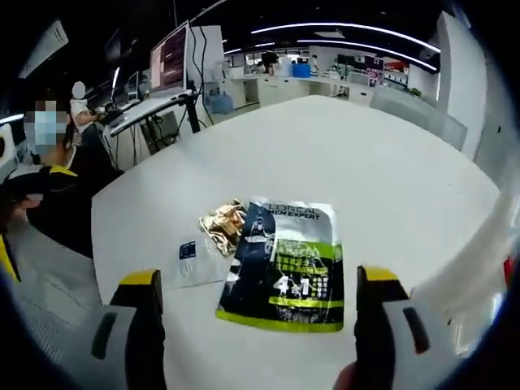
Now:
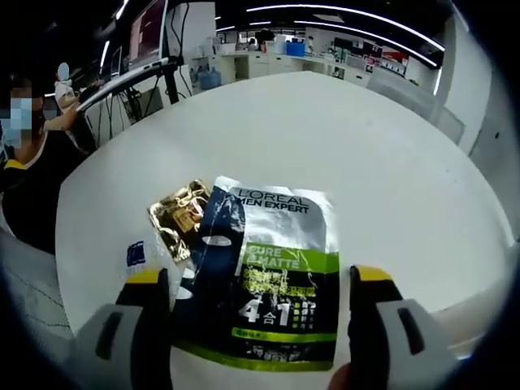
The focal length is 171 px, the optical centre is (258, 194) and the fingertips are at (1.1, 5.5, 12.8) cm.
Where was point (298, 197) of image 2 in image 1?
[311, 208]
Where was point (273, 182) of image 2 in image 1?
[292, 198]
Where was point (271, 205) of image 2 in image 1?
[293, 214]
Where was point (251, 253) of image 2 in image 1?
[281, 246]
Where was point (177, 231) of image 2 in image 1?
[224, 234]
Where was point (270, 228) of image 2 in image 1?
[293, 229]
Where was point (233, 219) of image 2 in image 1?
[266, 224]
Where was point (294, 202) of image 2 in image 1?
[309, 212]
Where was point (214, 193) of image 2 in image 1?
[250, 207]
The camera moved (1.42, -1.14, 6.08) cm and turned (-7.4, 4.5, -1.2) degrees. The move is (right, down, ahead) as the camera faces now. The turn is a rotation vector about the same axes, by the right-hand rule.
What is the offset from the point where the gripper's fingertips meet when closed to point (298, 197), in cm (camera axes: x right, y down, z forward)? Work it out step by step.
Same point in image 1: (311, 208)
Lens distortion: small
Corrected for the turn = (311, 208) rotated by (7.4, -4.5, 1.2) degrees = (296, 187)
Disparity in y = 187 - 197 = -10 px
Pixels from centre = 187 - 194 = -7 px
Depth = (focal length * move down - pixels from centre * move ahead) / disparity = (171 * (-1.14) - (-7) * 6.08) / (-10) = (-194.94 - (-42.56)) / (-10) = -152.38 / (-10) = 15.2 cm
Right of the camera = (x - centre x) * depth / focal length = (298 - 258) * 15.2 / 171 = 3.6 cm
Down from the camera = (y - centre y) * depth / focal length = (197 - 194) * 15.2 / 171 = 0.3 cm
Offset = (right, down, depth) - fingertips = (3.6, 0.3, 15.2) - (1.1, 5.5, 12.8) = (2.5, -5.2, 2.4) cm
Would the fingertips close on that exact spot? no
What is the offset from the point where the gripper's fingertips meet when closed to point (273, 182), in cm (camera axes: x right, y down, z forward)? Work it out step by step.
Same point in image 1: (292, 198)
Lens distortion: small
Corrected for the turn = (292, 198) rotated by (7.4, -4.5, 1.2) degrees = (278, 176)
Disparity in y = 176 - 182 = -6 px, too small to triangulate
Estimated depth ~ 17.5 cm
Right of the camera = (x - centre x) * depth / focal length = (273 - 258) * 17.5 / 171 = 1.5 cm
Down from the camera = (y - centre y) * depth / focal length = (182 - 194) * 17.5 / 171 = -1.2 cm
Offset = (right, down, depth) - fingertips = (1.5, -1.2, 17.5) - (1.1, 5.5, 12.8) = (0.4, -6.7, 4.7) cm
Would the fingertips close on that exact spot? no
